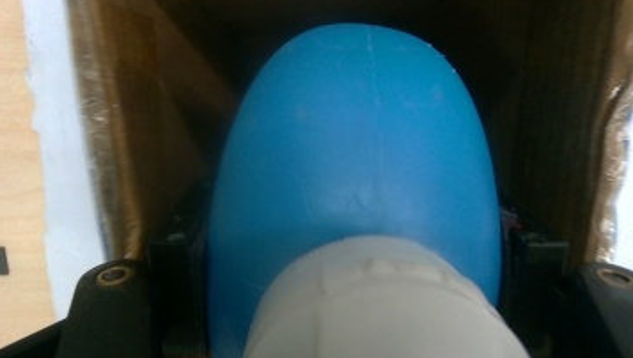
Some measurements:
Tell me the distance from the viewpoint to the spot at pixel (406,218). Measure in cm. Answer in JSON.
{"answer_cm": 7.2}
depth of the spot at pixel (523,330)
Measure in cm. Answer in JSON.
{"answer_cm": 8.2}
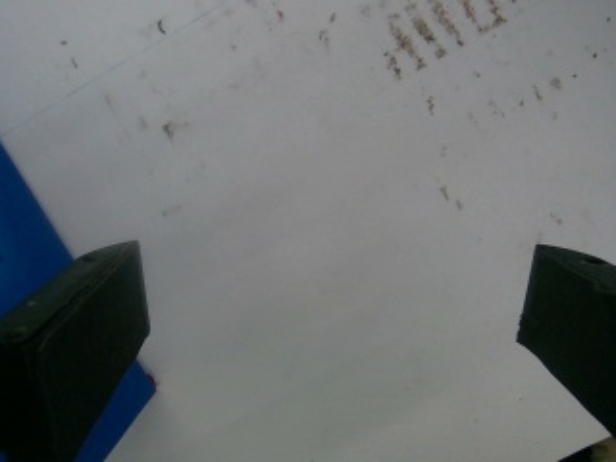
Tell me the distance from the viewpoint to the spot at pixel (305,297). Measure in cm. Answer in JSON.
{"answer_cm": 22.1}
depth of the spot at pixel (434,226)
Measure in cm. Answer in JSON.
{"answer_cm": 21.9}
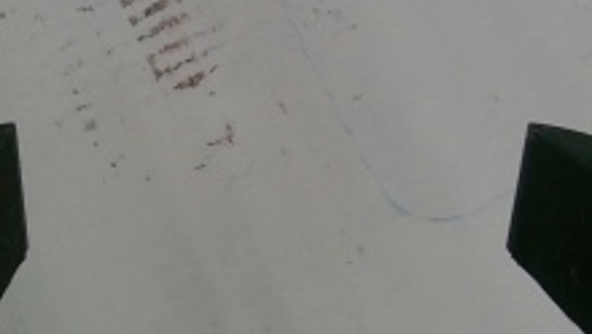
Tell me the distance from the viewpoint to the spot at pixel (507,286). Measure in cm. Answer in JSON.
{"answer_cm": 29.9}
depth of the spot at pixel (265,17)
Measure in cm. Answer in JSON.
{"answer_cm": 30.6}
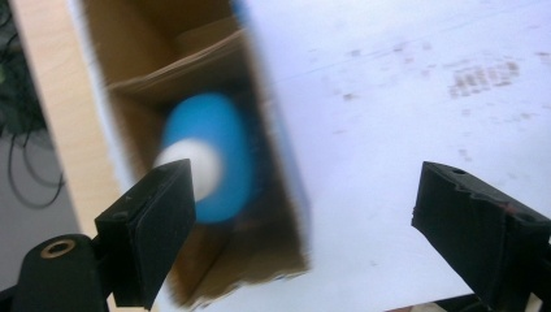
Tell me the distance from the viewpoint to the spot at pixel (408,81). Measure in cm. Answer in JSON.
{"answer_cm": 32.0}
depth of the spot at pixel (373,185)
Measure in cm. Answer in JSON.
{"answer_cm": 32.9}
